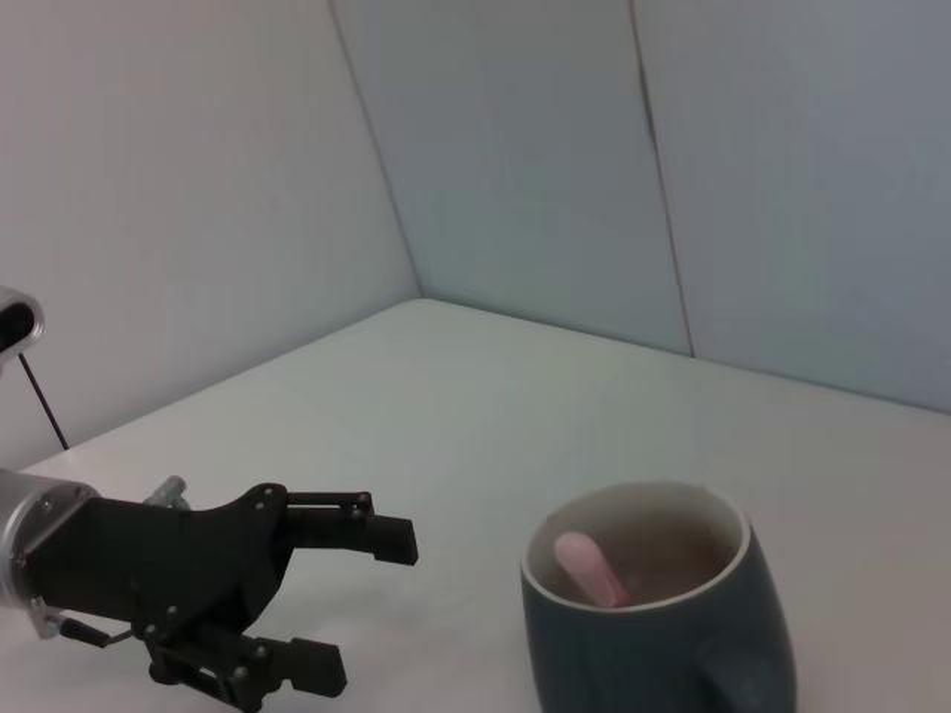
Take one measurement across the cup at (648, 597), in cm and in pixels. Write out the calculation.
Real size ~ 8.5 cm
Endpoints: (523, 597), (777, 597)
Apparent size = 777 - 523 = 254 px
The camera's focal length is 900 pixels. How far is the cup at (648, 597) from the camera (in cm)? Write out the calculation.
Depth = focal length * real size / apparent size = 900 * 8.5 / 254 = 30.1 cm
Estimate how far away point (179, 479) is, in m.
0.413
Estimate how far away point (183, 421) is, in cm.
77.7
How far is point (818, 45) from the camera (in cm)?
46.2
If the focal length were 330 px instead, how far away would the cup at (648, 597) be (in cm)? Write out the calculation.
Depth = focal length * real size / apparent size = 330 * 8.5 / 254 = 11.0 cm
